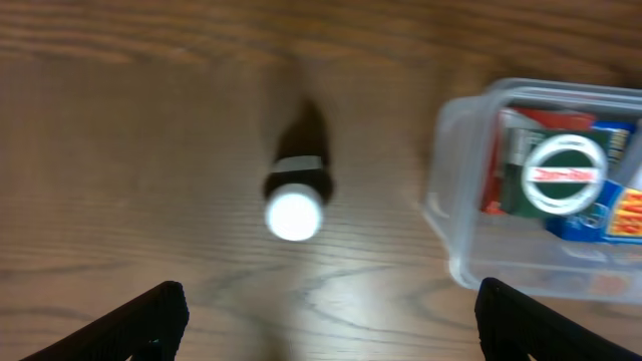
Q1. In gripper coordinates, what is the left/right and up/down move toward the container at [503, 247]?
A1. The gripper should go 17.3 cm right and 12.2 cm down.

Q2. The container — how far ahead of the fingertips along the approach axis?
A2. Roughly 18.2 cm ahead of the tips.

